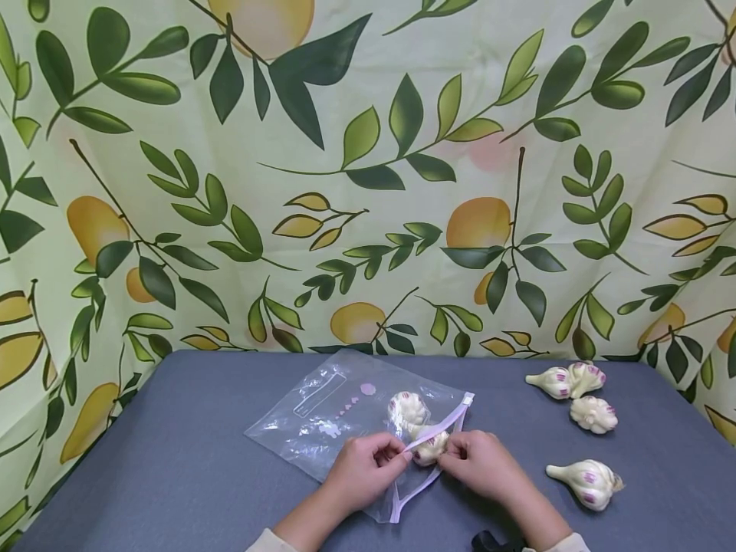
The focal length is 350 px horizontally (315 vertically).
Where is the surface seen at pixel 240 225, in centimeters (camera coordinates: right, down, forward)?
(-20.2, -8.9, 56.4)

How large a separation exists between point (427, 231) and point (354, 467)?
1.284 feet

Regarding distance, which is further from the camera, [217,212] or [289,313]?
[289,313]

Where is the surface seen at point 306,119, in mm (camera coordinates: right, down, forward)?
(-81, -229, 469)

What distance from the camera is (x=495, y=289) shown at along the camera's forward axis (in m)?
0.65

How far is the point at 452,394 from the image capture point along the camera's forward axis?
1.950ft

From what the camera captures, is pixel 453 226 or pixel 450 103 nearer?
pixel 450 103

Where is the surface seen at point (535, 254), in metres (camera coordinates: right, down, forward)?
(0.293, -0.042, 0.618)

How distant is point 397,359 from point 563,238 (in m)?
0.40

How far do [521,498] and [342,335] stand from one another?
42.1cm

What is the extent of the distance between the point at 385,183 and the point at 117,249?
17.36 inches

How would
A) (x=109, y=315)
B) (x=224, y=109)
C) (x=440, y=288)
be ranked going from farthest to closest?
(x=440, y=288), (x=109, y=315), (x=224, y=109)

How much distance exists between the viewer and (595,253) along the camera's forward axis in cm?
61.4

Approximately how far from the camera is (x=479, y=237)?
569mm

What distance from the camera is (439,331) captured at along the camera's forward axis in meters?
0.71

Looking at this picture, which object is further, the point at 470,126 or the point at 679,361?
the point at 679,361

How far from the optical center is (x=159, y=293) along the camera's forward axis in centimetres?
65.3

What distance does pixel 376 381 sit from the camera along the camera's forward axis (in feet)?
2.19

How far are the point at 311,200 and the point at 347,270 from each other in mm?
154

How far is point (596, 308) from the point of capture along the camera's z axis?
0.68 meters

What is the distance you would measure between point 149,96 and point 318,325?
0.48 metres

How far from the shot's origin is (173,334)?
720 mm

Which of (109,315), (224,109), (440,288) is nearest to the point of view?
(224,109)
